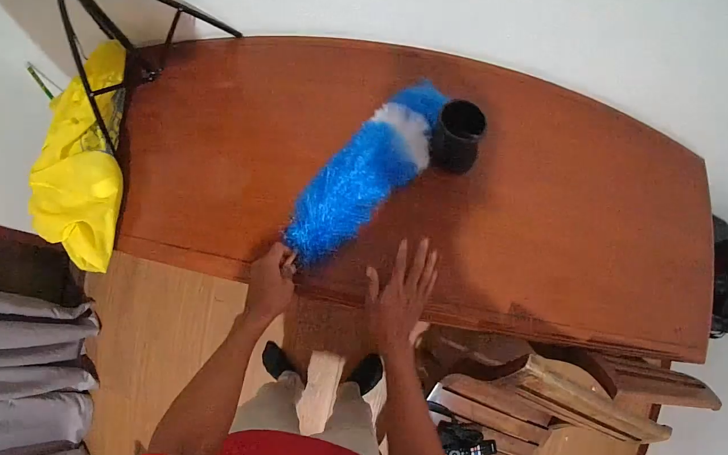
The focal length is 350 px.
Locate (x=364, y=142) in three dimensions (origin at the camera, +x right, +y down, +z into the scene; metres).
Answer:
(0.002, -0.153, 0.621)

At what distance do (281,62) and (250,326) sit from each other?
0.60 meters

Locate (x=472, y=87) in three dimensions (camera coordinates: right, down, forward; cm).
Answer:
(23.3, -30.2, 68.8)

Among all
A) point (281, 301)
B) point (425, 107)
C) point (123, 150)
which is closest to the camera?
point (281, 301)

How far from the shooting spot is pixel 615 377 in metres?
0.45

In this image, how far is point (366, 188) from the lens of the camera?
60.2 centimetres

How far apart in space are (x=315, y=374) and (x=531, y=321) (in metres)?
0.94

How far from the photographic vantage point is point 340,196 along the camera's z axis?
59.3cm

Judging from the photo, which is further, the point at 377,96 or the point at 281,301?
the point at 377,96

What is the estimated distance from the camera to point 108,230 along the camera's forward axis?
24.67 inches

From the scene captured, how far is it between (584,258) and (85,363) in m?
2.02

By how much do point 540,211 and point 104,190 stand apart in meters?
0.91

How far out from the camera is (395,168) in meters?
0.62

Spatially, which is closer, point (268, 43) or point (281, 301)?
point (281, 301)

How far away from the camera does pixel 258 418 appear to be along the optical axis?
2.086ft

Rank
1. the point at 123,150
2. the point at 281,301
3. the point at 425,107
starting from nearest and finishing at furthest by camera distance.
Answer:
the point at 281,301
the point at 425,107
the point at 123,150

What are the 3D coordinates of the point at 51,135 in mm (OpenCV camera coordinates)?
(-737, -253, 574)

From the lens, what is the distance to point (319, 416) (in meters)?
1.24

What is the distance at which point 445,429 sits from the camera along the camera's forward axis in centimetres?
82.5

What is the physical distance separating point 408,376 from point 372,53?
2.236ft

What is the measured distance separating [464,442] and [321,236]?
693 mm

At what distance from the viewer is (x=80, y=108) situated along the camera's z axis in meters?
0.60
